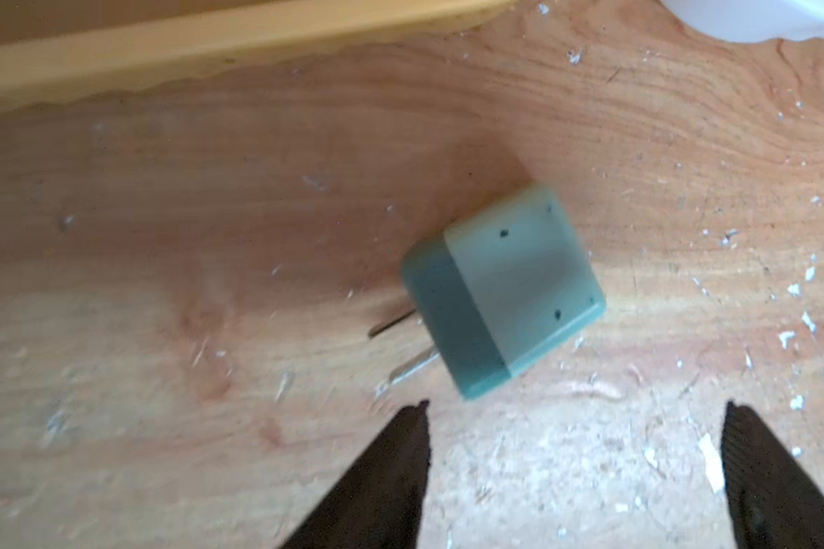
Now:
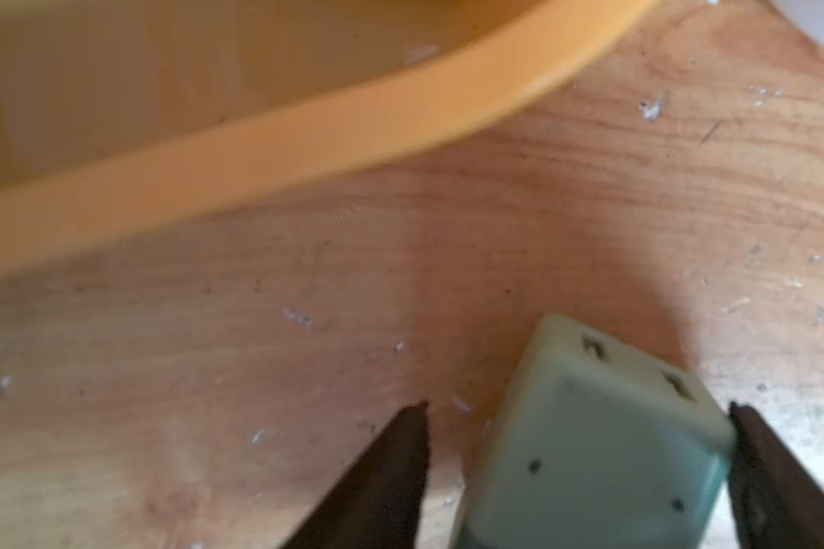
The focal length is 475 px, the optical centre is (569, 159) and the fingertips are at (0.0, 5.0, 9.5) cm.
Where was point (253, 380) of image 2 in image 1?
[275, 227]
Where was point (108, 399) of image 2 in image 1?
[156, 237]
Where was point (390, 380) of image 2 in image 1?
[380, 232]
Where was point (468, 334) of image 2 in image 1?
[440, 202]
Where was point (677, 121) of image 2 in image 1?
[591, 66]
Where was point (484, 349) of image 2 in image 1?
[451, 213]
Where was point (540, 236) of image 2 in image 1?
[495, 136]
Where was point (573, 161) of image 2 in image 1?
[520, 87]
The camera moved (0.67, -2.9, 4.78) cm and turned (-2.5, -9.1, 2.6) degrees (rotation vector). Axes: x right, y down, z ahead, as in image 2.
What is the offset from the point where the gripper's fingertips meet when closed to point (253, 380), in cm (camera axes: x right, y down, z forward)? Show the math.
In image 1: (275, 227)
Lens distortion: small
With the camera's turn undone = (275, 227) rotated by (2.5, 9.1, -2.6) degrees = (375, 212)
Parallax in y = 212 - 380 = -168 px
Pixels from centre = 212 - 159 = 53 px
Depth = (focal length * move down - pixels from centre * move ahead) / parallax = (475 * (-2.9) - 53 * 4.78) / (-168) = (-1377.5 - 253.34) / (-168) = -1630.84 / (-168) = 9.7 cm
Right of the camera ~ -6.5 cm
Down from the camera ~ 4.2 cm
Offset = (right, down, depth) - fingertips = (-6.5, 4.2, 9.7) - (0.0, 5.0, 9.5) = (-6.5, -0.8, 0.2) cm
Would the fingertips close on that exact spot? no
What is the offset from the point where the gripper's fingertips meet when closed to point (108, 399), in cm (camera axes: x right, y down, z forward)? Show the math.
In image 1: (156, 237)
Lens distortion: small
With the camera's turn undone = (156, 237) rotated by (2.5, 9.1, -2.6) degrees = (278, 223)
Parallax in y = 223 - 399 = -176 px
Pixels from centre = 223 - 159 = 64 px
Depth = (focal length * move down - pixels from centre * move ahead) / parallax = (475 * (-2.9) - 64 * 4.78) / (-176) = (-1377.5 - 305.92) / (-176) = -1683.42 / (-176) = 9.6 cm
Right of the camera ~ -9.4 cm
Down from the camera ~ 4.6 cm
Offset = (right, down, depth) - fingertips = (-9.4, 4.6, 9.6) - (0.0, 5.0, 9.5) = (-9.4, -0.4, 0.1) cm
Would the fingertips close on that exact spot? no
